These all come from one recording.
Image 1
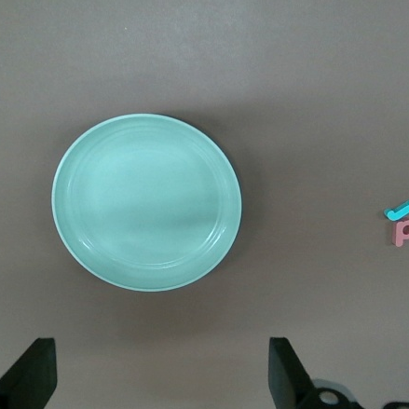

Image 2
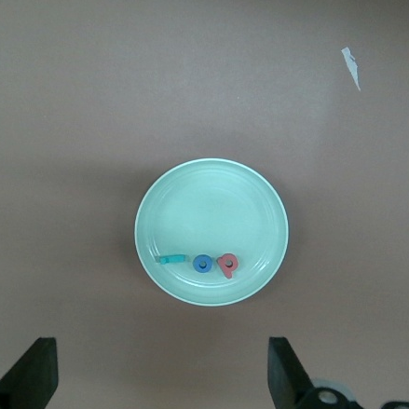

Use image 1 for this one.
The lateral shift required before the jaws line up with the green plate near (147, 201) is 3.3 centimeters to the left.
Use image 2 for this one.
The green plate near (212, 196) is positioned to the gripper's right.
